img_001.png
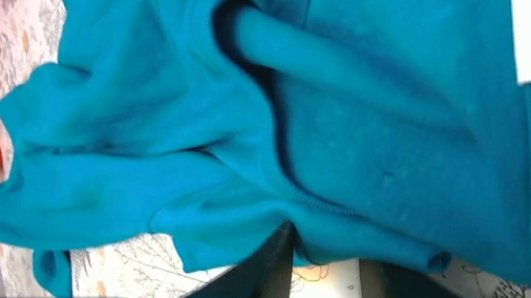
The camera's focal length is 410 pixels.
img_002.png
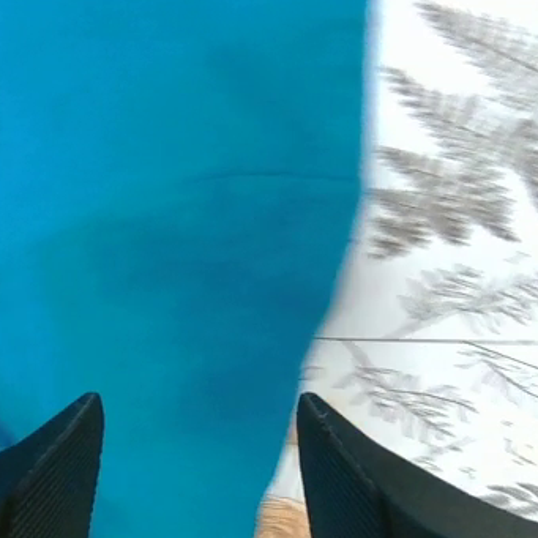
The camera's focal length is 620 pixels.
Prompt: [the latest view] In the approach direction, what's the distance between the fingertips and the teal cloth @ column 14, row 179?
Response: ~7.2 cm

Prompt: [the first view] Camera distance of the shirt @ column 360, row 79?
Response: ~9.8 cm

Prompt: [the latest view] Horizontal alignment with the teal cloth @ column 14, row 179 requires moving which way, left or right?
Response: left

